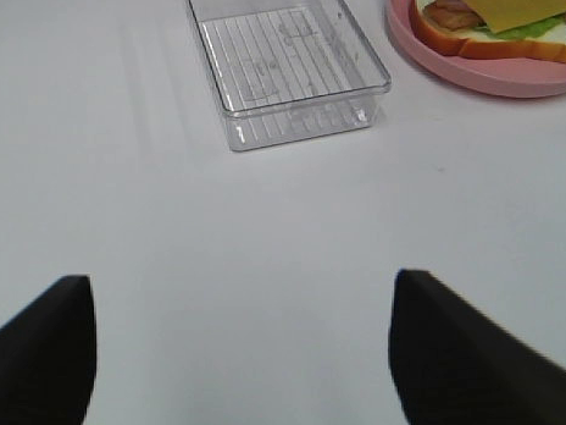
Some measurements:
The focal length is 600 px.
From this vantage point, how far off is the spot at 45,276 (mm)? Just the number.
401

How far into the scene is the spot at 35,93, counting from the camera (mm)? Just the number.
501

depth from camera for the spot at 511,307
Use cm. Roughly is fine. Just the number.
41

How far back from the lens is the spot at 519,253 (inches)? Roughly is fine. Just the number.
17

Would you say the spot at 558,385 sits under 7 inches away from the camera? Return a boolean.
True

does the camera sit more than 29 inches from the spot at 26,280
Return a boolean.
False

